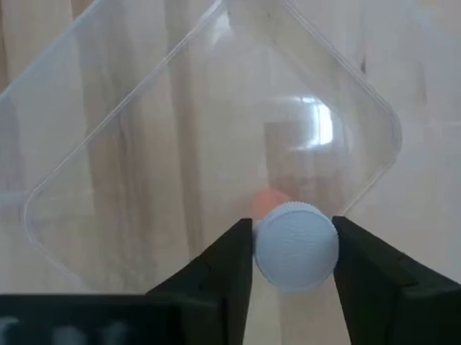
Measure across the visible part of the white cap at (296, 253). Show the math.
True size ~ 2.7 cm
Opposite edges: (296, 201), (296, 290)
Apparent size = 290 - 201 = 89 px
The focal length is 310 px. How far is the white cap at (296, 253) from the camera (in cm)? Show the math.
Depth = focal length * true size / apparent size = 310 * 2.7 / 89 = 9.4 cm
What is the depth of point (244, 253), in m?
0.09
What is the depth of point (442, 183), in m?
0.17
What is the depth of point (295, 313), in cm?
16.8
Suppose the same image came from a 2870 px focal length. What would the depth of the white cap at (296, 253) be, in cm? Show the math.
Depth = focal length * true size / apparent size = 2870 * 2.7 / 89 = 87.1 cm
